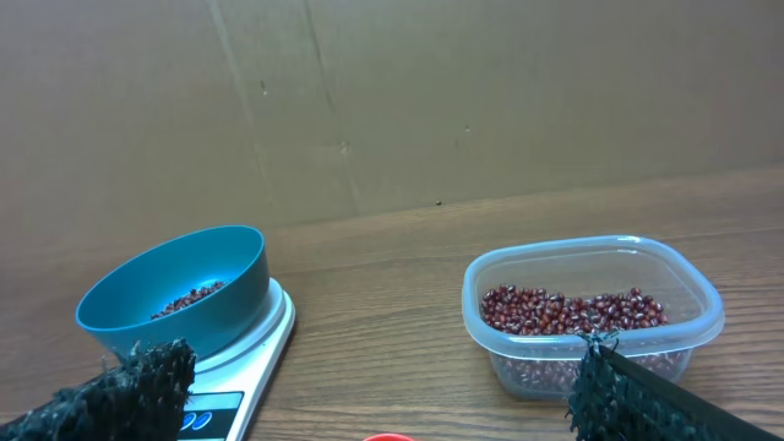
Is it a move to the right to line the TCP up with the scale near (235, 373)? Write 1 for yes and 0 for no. 0
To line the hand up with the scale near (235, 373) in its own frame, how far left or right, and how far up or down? Left by 13.5 cm and down by 19.6 cm
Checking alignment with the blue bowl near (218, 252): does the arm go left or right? Left
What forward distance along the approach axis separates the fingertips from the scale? ~18.6 cm
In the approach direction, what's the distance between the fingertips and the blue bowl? ~31.9 cm
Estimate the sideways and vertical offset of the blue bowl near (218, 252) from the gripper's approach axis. Left by 19.5 cm and down by 15.1 cm
